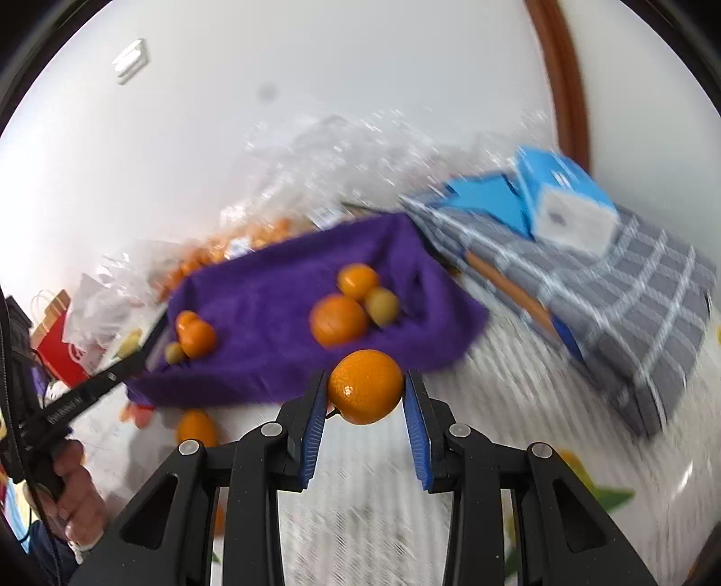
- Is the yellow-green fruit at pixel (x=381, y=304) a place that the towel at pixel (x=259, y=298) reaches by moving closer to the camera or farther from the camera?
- closer
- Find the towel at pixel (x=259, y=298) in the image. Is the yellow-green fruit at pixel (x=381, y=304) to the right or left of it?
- right
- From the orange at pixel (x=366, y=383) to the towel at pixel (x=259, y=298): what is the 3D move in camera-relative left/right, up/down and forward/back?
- left: 12.4 cm, up: 4.0 cm, forward: 20.2 cm
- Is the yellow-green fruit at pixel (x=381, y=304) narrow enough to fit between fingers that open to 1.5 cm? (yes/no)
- no
